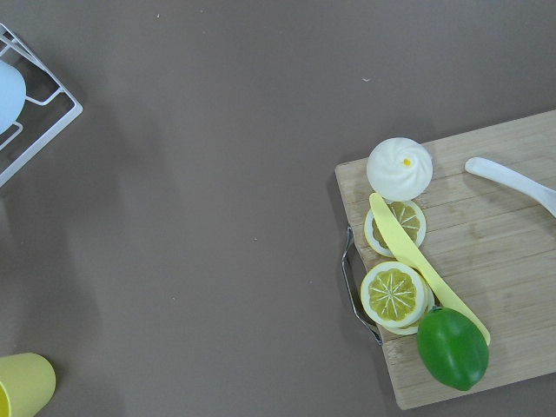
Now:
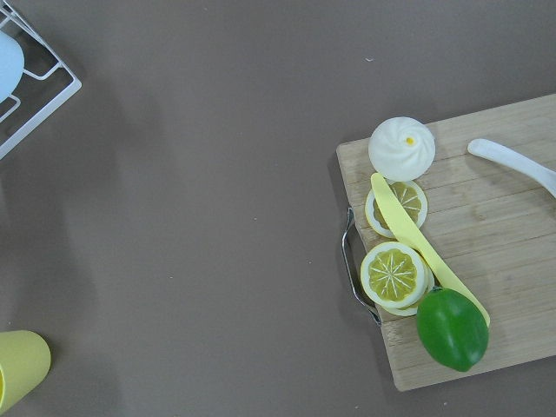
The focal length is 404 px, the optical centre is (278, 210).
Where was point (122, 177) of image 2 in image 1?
[124, 200]
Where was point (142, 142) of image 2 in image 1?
[143, 164]
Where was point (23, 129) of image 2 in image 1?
[26, 154]
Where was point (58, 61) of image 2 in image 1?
[59, 86]
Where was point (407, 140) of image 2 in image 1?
[405, 161]
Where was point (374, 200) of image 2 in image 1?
[373, 219]
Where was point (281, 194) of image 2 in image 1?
[280, 214]
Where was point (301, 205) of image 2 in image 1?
[300, 225]
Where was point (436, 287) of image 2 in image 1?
[436, 306]
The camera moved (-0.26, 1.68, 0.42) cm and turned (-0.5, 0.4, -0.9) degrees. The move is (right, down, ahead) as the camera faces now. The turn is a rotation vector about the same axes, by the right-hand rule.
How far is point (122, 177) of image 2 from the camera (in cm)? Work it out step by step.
Match in image 1: (124, 200)
Lens distortion: small
Corrected for the turn = (124, 200) rotated by (0.5, -0.4, 0.9) degrees = (121, 194)
Disparity in y = 194 - 177 = 17 px
Pixels from centre = 194 - 210 = -16 px
Depth = (focal length × move down - pixels from centre × move ahead) / disparity = (404 × 1.68 - (-16) × 0.42) / 17 = (678.72 - (-6.72)) / 17 = 685.44 / 17 = 40.3 cm
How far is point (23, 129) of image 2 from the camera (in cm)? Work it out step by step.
Match in image 1: (26, 154)
Lens distortion: small
Corrected for the turn = (26, 154) rotated by (0.5, -0.4, 0.9) degrees = (23, 146)
Disparity in y = 146 - 129 = 17 px
Pixels from centre = 146 - 210 = -64 px
Depth = (focal length × move down - pixels from centre × move ahead) / disparity = (404 × 1.68 - (-64) × 0.42) / 17 = (678.72 - (-26.88)) / 17 = 705.6 / 17 = 41.5 cm
